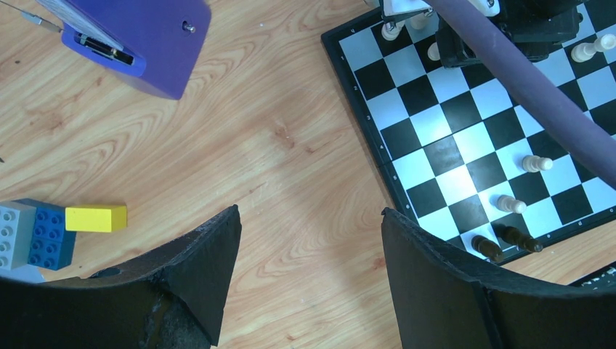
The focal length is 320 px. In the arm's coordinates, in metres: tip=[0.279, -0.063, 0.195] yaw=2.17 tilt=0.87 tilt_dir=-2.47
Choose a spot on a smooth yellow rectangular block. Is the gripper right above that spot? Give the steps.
Smooth yellow rectangular block: pixel (96, 218)
Going straight down, the gripper lands at: (325, 189)
Gap right in the image ≈ -0.236 m
Gap up in the image ≈ -0.033 m
Image right, in the arm's axes = (cos(yaw), sin(yaw)) = (cos(2.17), sin(2.17)) = (-0.564, 0.826)
Image up, in the arm's axes = (-sin(yaw), cos(yaw)) = (-0.826, -0.564)
Move = gap right × image right + gap up × image up = -0.236 × (-0.564, 0.826) + (-0.033) × (-0.826, -0.564) = (0.160, -0.176) m
Target = tip + move = (0.279, -0.063) + (0.160, -0.176) = (0.439, -0.239) m
Distance to move = √(0.160² + (-0.176)²) = 0.238 m
Lined up (within 0.02 m)? 0.238 ≥ 0.02, so no
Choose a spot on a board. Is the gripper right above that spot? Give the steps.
Board: pixel (452, 134)
Going straight down, the gripper lands at: (325, 189)
Gap right in the image ≈ 0.124 m
Gap up in the image ≈ 0.057 m
Image right, in the arm's axes = (cos(yaw), sin(yaw)) = (cos(2.17), sin(2.17)) = (-0.564, 0.826)
Image up, in the arm's axes = (-sin(yaw), cos(yaw)) = (-0.826, -0.564)
Move = gap right × image right + gap up × image up = 0.124 × (-0.564, 0.826) + 0.057 × (-0.826, -0.564) = (-0.117, 0.070) m
Target = tip + move = (0.279, -0.063) + (-0.117, 0.070) = (0.162, 0.007) m
Distance to move = √((-0.117)² + 0.070²) = 0.136 m
Lined up (within 0.02 m)? 0.136 ≥ 0.02, so no
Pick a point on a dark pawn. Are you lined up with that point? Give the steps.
Dark pawn: pixel (484, 245)
Going straight down, the gripper lands at: (325, 189)
Gap right in the image ≈ 0.150 m
Gap up in the image ≈ -0.048 m
Image right, in the arm's axes = (cos(yaw), sin(yaw)) = (cos(2.17), sin(2.17)) = (-0.564, 0.826)
Image up, in the arm's axes = (-sin(yaw), cos(yaw)) = (-0.826, -0.564)
Move = gap right × image right + gap up × image up = 0.150 × (-0.564, 0.826) + (-0.048) × (-0.826, -0.564) = (-0.045, 0.151) m
Target = tip + move = (0.279, -0.063) + (-0.045, 0.151) = (0.234, 0.088) m
Distance to move = √((-0.045)² + 0.151²) = 0.158 m
Lined up (within 0.02 m)? 0.158 ≥ 0.02, so no
